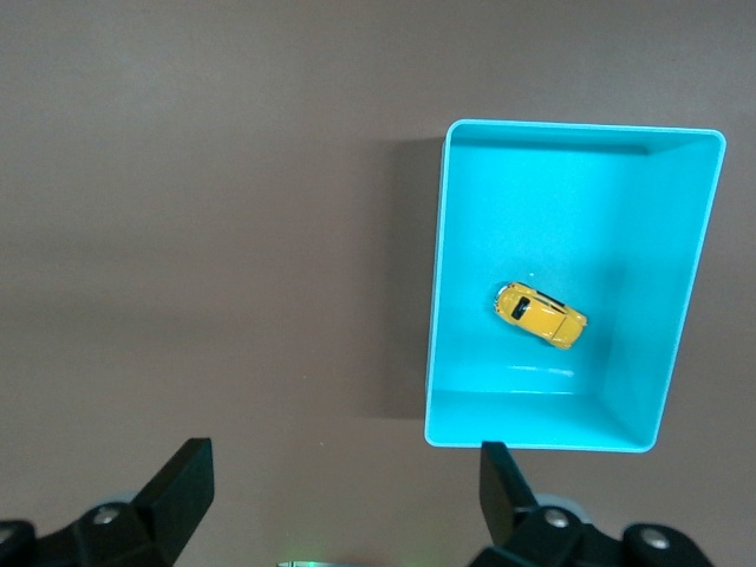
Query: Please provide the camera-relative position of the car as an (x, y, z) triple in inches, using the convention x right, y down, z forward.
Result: (6.2, 1.0, 19.6)
